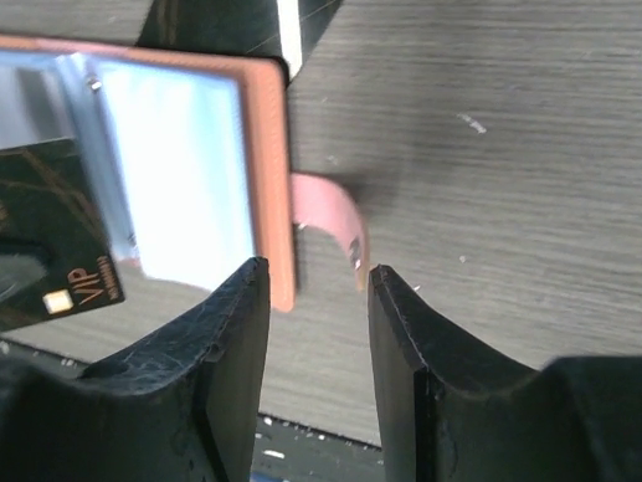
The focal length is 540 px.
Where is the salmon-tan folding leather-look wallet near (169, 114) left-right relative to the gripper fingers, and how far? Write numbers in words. Five centimetres left.
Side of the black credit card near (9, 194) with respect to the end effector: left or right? Left.
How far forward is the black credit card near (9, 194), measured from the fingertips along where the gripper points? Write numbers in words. Five centimetres.
